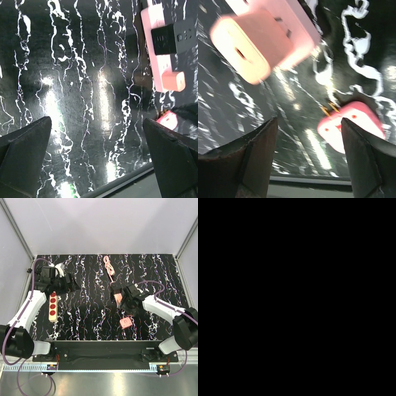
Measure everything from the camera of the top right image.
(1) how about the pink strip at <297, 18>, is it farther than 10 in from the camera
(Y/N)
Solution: N
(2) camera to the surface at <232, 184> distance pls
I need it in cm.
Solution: I'd say 6.8 cm.
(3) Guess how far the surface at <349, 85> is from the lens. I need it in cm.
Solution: Approximately 16.8 cm.
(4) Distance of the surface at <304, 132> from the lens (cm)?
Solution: Somewhere near 23.3 cm.
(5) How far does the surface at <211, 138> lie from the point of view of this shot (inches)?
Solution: That's 13.6 in.
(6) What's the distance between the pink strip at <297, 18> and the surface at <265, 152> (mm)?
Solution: Somewhere around 101 mm.
